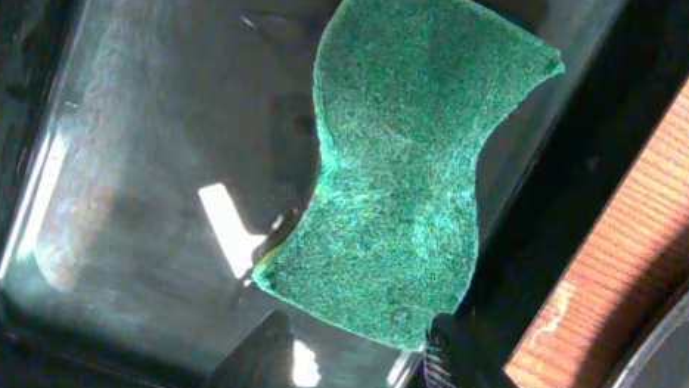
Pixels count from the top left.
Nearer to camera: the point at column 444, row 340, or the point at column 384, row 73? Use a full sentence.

Out of the point at column 444, row 340 and the point at column 384, row 73, closest to the camera is the point at column 444, row 340.

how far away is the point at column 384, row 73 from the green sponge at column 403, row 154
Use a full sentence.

The 3D distance between the green sponge at column 403, row 154 and the point at column 384, row 73 comes to 2.5 cm.

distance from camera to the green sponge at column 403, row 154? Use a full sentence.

The camera sees the green sponge at column 403, row 154 at a depth of 14.8 cm.

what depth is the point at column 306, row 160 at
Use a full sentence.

The point at column 306, row 160 lies at roughly 17.9 cm from the camera.

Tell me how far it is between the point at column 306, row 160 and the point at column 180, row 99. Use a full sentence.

The point at column 180, row 99 lies at a distance from the point at column 306, row 160 of about 5.0 cm.

